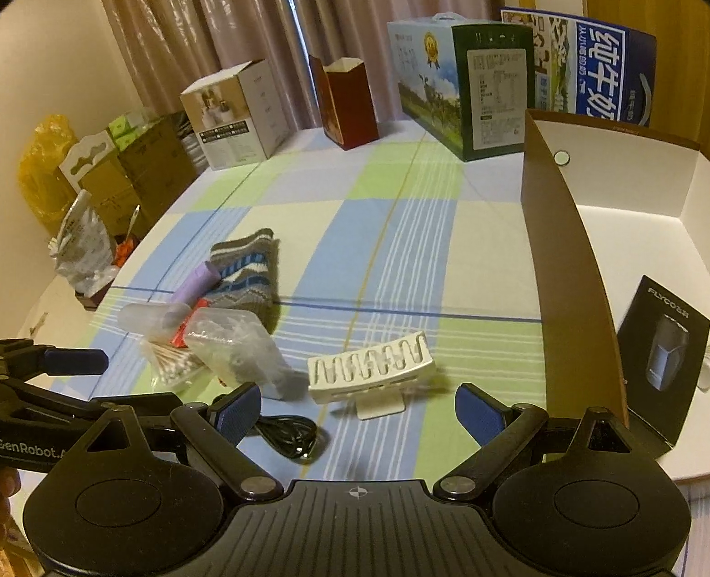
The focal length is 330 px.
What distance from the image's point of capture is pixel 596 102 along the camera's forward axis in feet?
1.116

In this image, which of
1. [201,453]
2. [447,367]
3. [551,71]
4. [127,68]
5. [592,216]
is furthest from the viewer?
[127,68]

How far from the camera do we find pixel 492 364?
0.242 metres

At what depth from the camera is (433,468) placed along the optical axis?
19.9 cm

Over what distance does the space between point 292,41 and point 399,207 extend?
119.8 cm

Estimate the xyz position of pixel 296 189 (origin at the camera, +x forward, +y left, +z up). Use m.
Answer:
(0.486, 0.086, 0.146)

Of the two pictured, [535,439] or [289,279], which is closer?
[535,439]

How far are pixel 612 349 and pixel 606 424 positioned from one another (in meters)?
0.059

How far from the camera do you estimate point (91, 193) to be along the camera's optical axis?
36.90 inches

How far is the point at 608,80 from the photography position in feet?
0.977

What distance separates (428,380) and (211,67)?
1.606 metres

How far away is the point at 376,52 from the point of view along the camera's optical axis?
3.710 feet

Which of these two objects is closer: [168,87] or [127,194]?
[127,194]

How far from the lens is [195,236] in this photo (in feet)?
1.528

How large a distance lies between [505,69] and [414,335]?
379mm

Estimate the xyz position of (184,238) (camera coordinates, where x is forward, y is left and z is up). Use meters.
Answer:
(0.471, 0.258, 0.078)

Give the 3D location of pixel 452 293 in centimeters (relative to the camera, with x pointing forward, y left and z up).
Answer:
(29.8, -8.8, -0.4)

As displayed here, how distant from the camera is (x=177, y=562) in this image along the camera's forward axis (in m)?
0.032

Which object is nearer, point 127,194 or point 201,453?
point 201,453

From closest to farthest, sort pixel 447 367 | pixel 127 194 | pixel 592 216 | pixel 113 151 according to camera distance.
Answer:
pixel 447 367
pixel 592 216
pixel 127 194
pixel 113 151

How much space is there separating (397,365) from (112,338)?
0.373 m

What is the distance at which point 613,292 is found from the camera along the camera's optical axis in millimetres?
250

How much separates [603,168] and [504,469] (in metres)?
0.379
